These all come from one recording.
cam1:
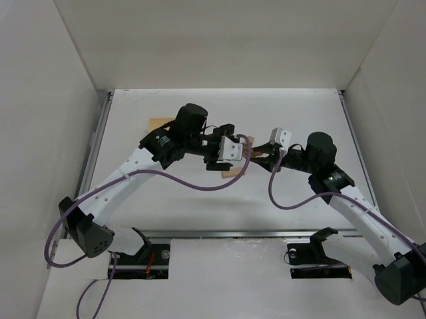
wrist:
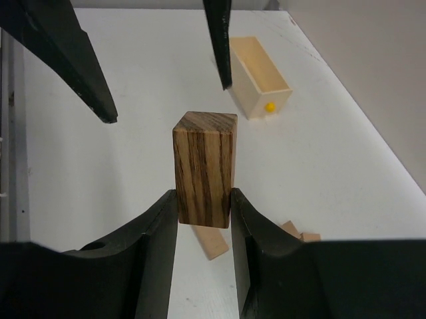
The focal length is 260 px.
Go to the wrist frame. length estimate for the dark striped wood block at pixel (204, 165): 65 mm.
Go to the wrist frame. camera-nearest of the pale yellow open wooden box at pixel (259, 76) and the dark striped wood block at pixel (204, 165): The dark striped wood block.
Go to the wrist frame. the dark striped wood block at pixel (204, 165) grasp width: 31 mm.
